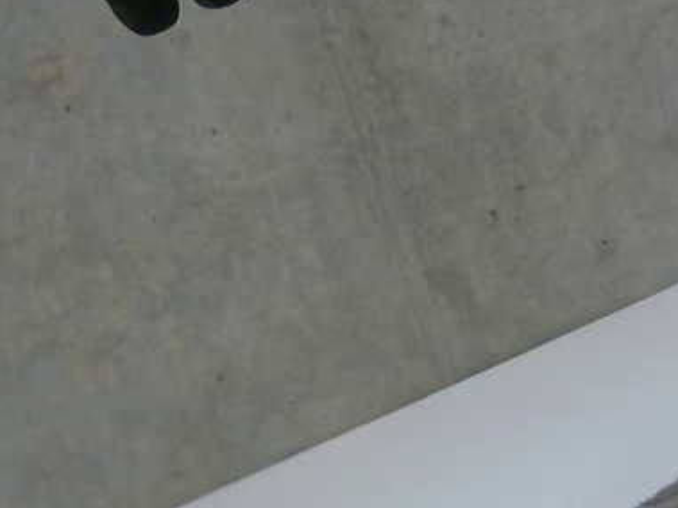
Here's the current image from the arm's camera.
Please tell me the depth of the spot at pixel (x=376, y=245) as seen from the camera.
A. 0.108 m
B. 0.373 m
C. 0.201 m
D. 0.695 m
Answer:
D
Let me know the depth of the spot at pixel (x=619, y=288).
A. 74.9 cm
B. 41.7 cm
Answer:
A
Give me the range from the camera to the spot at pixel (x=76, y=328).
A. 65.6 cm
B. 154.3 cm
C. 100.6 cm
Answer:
A
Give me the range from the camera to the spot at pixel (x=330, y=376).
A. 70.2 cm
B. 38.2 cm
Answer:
A
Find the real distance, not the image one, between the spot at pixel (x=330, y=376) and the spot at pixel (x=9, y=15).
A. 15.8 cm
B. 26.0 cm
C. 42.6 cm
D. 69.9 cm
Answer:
C
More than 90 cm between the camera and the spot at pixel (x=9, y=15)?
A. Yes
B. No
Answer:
B
